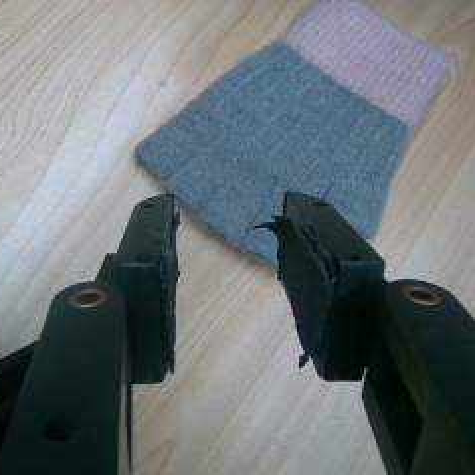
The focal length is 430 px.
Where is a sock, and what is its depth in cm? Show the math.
Position in the image: (297, 125)
Endpoints: (250, 57), (378, 213)
Size in pixels = √((378 − 250)² + (213 − 57)²) = 202 px
Actual size ≈ 10.6 cm
Distance = focal length × actual size ÷ size in pixels = 430 × 10.6 ÷ 202 = 22.6 cm
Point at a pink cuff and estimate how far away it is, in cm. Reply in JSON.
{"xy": [377, 60], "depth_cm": 24.3}
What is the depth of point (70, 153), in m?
0.207
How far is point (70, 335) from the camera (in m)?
0.068
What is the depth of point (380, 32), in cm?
25.1
